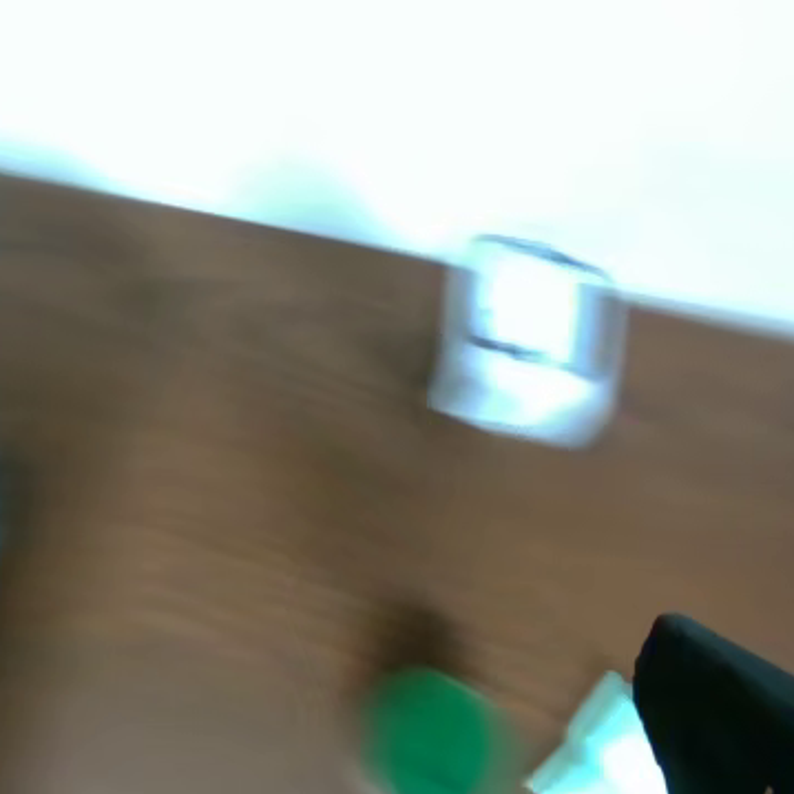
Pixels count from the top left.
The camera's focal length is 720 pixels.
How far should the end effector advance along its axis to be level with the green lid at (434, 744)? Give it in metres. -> Approximately 0.178 metres.
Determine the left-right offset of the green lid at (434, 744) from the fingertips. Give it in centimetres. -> 7.4 centimetres right.
